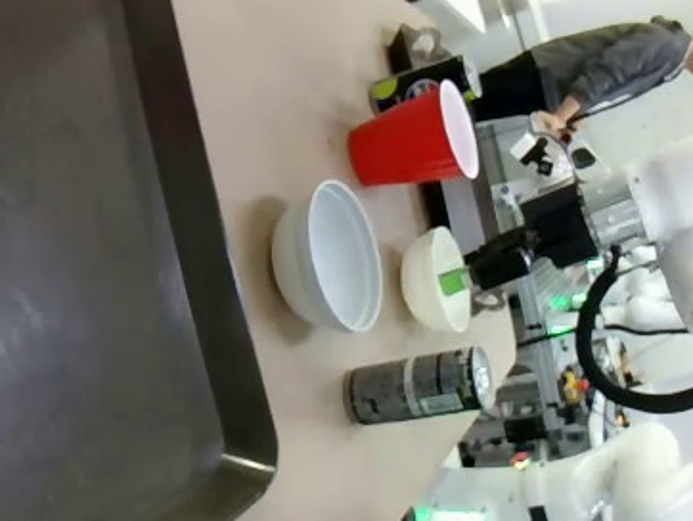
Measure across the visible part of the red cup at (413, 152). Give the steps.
True size ≈ 7.1 cm
Opposite edges: (408, 102), (417, 182)
Apparent size = √((417 - 408)² + (182 - 102)²) = 81 px
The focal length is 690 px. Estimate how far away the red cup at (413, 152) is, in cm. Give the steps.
Depth = focal length · true size / apparent size = 690 · 7.1 / 81 = 60.5 cm
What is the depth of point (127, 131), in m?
0.389
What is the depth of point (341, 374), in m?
0.555
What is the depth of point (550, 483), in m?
1.005
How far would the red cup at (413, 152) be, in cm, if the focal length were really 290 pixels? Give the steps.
Depth = focal length · true size / apparent size = 290 · 7.1 / 81 = 25.4 cm
